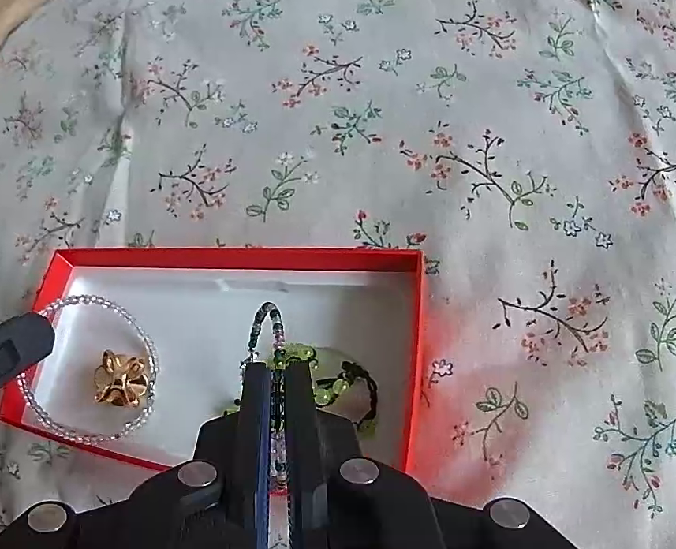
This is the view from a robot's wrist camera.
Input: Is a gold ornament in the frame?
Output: Yes
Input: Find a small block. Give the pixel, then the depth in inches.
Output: Not found
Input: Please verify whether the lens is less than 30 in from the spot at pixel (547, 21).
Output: Yes
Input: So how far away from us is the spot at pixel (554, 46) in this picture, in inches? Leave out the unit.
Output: 11.4
